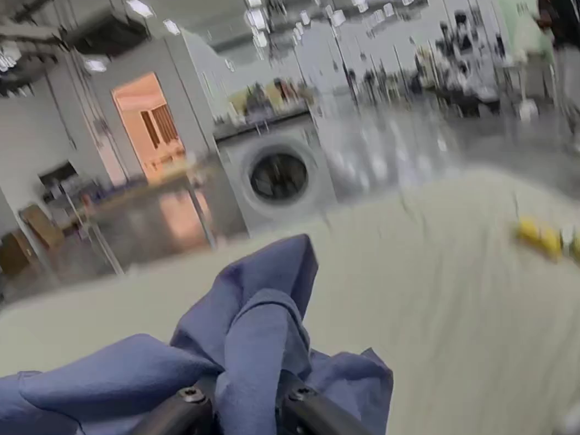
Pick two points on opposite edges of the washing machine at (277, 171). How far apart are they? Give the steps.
Physical span ≈ 58.5 cm
Endpoints: (232, 188), (325, 155)
Span in the image = √((325 − 232)² + (188 − 155)²) = 99 px
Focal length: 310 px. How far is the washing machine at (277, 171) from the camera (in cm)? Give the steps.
Depth = focal length × physical span / span in the image = 310 × 58.5 / 99 = 183.2 cm
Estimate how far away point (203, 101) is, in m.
6.113
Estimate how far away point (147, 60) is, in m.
5.741
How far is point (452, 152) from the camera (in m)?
2.738
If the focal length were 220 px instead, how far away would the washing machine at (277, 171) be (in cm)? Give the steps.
Depth = focal length × physical span / span in the image = 220 × 58.5 / 99 = 130.0 cm
